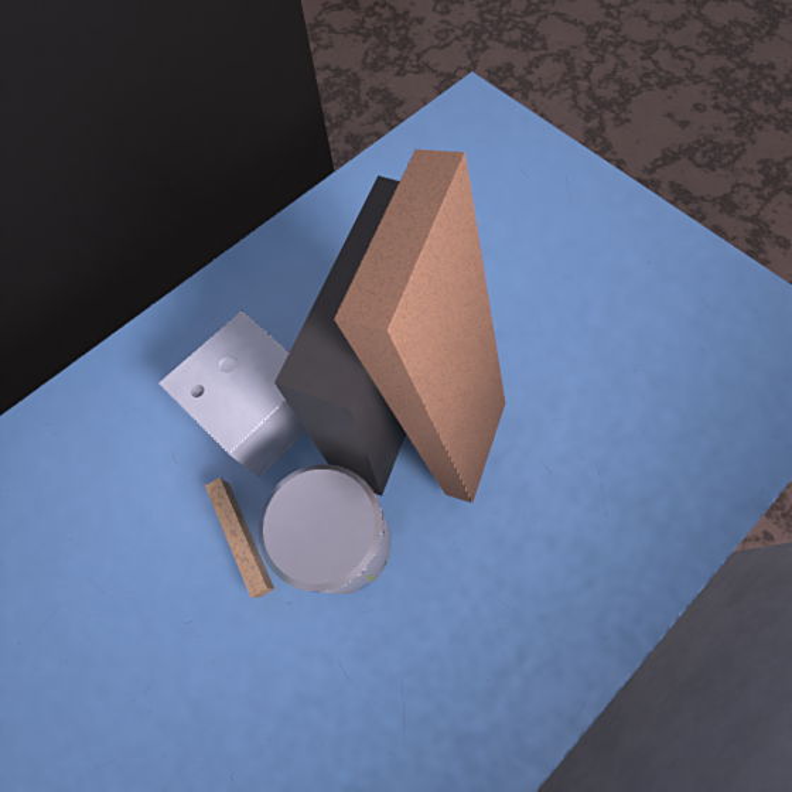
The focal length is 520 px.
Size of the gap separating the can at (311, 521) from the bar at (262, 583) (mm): 24 mm
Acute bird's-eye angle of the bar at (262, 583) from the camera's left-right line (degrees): 61 deg
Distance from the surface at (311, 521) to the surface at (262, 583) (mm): 107 mm
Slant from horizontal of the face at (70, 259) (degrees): 90 deg
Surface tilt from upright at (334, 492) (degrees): 90 deg
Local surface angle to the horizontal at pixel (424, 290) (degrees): 77 deg
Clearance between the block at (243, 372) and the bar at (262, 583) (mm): 20 mm
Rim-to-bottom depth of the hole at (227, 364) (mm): 4 mm
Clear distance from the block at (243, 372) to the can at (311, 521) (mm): 52 mm
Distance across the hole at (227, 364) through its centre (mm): 13 mm
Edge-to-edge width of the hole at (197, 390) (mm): 10 mm
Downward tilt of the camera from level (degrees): 68 deg
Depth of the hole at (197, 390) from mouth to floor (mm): 11 mm
